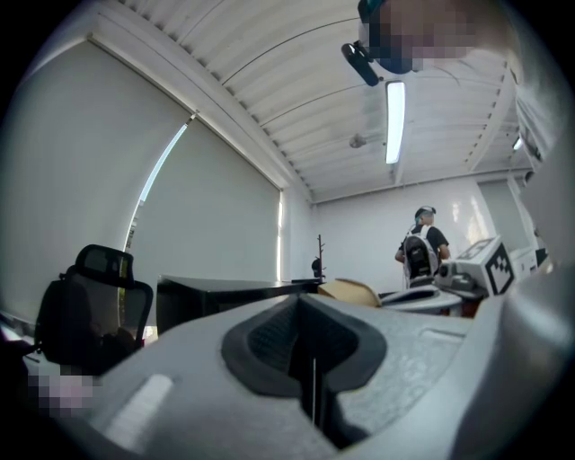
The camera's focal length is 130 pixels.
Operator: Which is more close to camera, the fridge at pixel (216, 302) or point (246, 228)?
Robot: fridge at pixel (216, 302)
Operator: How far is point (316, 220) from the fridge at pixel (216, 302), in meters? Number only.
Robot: 2.861
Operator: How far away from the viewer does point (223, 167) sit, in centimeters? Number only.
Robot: 131.0
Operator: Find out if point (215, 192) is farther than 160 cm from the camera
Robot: No.
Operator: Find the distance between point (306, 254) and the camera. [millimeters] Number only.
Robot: 2397
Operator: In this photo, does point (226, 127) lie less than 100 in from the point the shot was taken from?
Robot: Yes.
